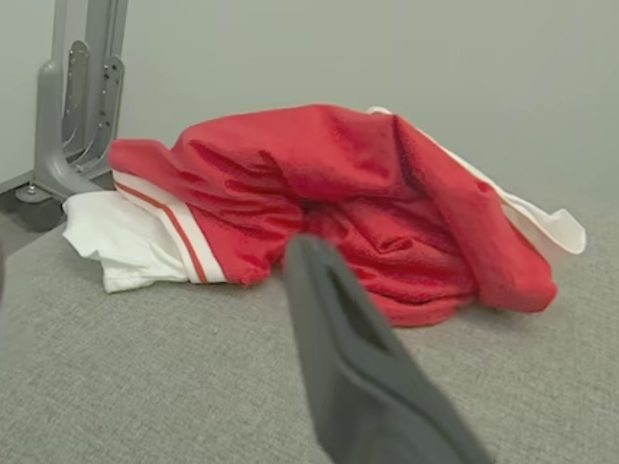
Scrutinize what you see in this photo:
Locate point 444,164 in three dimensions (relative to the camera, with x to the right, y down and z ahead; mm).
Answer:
(59, -31, 342)

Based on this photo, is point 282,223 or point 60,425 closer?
point 60,425

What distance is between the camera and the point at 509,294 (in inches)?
13.83

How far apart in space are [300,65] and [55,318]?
2.041 feet

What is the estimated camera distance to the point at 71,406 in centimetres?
26.2

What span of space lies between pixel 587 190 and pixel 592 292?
43.9cm

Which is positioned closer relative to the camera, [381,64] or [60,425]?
[60,425]

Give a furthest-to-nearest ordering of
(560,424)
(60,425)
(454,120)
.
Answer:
(454,120) > (560,424) > (60,425)

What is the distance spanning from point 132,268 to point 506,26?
0.59 m

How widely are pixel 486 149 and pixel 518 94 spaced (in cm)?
6.6

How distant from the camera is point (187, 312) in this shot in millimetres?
317

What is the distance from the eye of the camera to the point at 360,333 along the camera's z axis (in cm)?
9.5

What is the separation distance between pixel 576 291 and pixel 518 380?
0.305 ft

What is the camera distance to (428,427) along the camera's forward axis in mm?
83

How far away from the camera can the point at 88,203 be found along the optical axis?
0.36 m

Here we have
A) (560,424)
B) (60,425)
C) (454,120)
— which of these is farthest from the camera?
(454,120)

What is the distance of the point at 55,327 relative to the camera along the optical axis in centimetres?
29.2

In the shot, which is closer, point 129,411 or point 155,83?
point 129,411

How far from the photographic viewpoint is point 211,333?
12.19 inches

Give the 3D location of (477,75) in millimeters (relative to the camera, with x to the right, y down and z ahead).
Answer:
(173, -166, 811)

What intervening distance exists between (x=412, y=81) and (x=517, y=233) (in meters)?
0.50

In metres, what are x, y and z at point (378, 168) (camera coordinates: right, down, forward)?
(0.031, -0.030, 0.347)

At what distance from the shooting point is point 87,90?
0.92m
